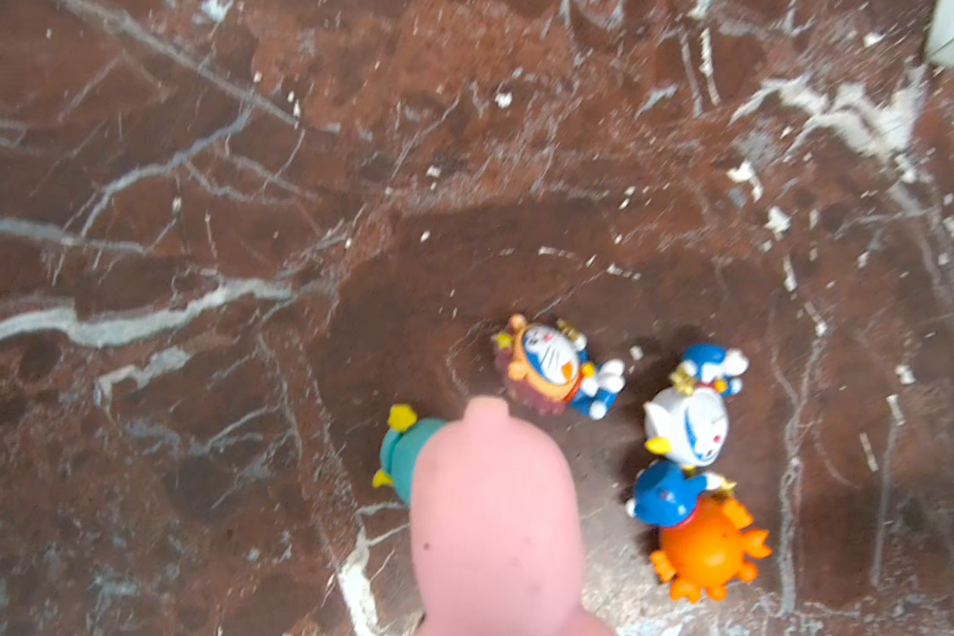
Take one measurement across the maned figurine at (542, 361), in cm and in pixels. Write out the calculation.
Real span ~ 4.8 cm
Opposite edges: (499, 333), (610, 406)
Span in the image = sqrt((610 - 499)**2 + (406 - 333)**2) = 133 px
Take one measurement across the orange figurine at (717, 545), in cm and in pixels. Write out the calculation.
Real span ~ 3.6 cm
Opposite edges: (673, 581), (753, 518)
Span in the image = sqrt((753 - 673)**2 + (581 - 518)**2) = 102 px
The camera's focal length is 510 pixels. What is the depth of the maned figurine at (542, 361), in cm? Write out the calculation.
Distance = focal length * real span / span in the image = 510 * 4.8 / 133 = 18.4 cm
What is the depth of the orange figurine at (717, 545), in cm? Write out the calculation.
Distance = focal length * real span / span in the image = 510 * 3.6 / 102 = 18.0 cm
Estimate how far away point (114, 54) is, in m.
0.206
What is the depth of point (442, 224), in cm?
21.0
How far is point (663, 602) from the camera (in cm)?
20.2
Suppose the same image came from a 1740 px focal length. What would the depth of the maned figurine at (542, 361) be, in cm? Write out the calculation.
Distance = focal length * real span / span in the image = 1740 * 4.8 / 133 = 62.8 cm
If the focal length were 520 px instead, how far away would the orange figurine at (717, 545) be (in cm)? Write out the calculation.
Distance = focal length * real span / span in the image = 520 * 3.6 / 102 = 18.4 cm
